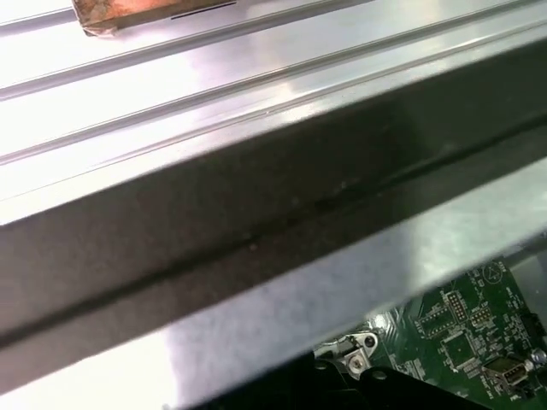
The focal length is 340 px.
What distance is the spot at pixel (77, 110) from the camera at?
That's 19.6 cm.
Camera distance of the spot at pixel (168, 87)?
Its depth is about 20.6 cm.
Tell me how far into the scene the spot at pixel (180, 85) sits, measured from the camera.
Its depth is about 20.7 cm.
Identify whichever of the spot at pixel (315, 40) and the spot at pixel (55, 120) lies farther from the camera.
the spot at pixel (315, 40)
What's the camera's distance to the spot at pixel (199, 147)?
That's 19.9 cm.
